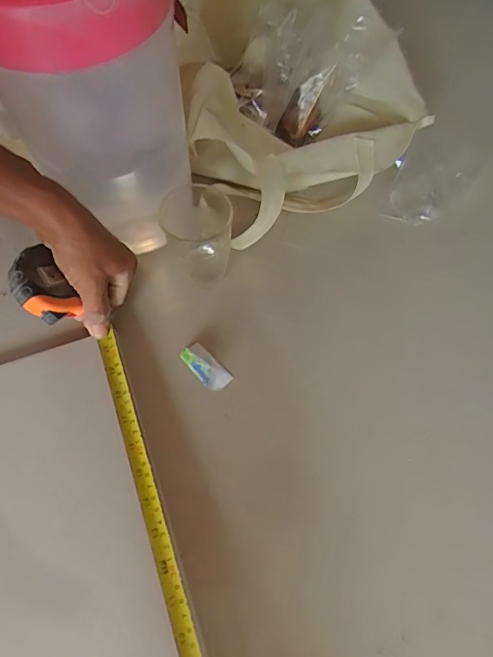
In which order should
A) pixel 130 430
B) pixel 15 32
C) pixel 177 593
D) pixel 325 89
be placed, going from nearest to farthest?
pixel 15 32, pixel 177 593, pixel 130 430, pixel 325 89

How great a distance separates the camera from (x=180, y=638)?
305 mm

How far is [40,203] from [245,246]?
220 mm

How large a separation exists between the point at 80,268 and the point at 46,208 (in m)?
0.06

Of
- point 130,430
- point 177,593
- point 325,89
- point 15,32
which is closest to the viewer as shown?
point 15,32

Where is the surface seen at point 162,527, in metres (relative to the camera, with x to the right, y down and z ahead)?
(-0.067, 0.161, 0.340)

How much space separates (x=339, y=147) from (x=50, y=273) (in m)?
0.32

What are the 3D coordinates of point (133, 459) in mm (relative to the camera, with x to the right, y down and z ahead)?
(-98, 113, 366)

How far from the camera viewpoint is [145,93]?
1.261 feet

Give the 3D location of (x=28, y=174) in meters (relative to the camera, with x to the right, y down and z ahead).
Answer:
(-0.167, -0.117, 0.338)

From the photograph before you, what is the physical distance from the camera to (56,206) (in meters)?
0.35

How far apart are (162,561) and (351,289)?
0.35 m

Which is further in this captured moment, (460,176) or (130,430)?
(460,176)

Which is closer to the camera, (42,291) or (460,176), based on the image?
(42,291)

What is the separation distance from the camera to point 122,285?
419 millimetres

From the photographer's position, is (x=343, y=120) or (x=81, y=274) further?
(x=343, y=120)

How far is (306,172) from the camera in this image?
0.49 m

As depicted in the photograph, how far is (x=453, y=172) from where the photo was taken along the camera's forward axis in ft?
1.73

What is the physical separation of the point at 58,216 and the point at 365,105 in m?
0.38

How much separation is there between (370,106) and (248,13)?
0.744ft

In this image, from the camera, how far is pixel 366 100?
20.34 inches

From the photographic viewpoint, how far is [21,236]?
0.48 m

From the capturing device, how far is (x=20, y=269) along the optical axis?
0.38 metres
